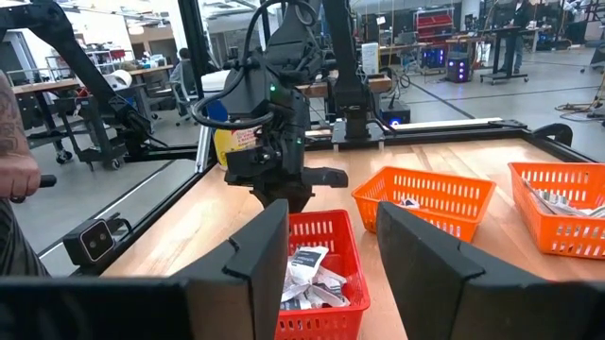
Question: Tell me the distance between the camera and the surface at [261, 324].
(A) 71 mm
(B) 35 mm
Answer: (A)

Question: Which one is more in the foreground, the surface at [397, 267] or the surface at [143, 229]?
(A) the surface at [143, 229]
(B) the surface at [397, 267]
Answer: (B)

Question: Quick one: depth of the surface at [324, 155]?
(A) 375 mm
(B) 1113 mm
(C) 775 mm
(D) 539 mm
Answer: (C)

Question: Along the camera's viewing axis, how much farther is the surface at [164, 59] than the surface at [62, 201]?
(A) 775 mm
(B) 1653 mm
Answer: (B)

